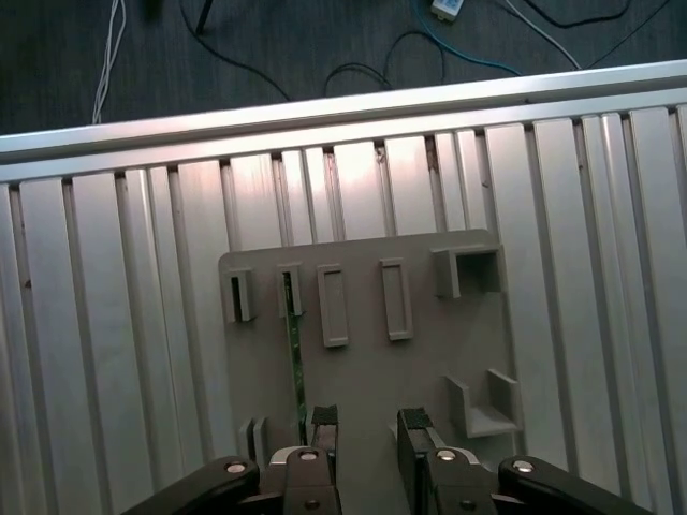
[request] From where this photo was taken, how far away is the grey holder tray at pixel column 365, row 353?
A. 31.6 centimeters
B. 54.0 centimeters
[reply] A
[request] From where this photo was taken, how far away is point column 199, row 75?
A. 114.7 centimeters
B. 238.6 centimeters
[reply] A
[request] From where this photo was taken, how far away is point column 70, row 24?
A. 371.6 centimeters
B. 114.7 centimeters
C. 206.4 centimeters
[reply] B
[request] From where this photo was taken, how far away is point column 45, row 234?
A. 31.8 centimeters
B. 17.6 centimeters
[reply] A
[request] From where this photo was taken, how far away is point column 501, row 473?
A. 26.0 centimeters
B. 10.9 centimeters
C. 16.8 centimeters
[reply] B
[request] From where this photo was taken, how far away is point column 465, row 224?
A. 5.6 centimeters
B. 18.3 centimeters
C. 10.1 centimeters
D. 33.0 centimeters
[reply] D
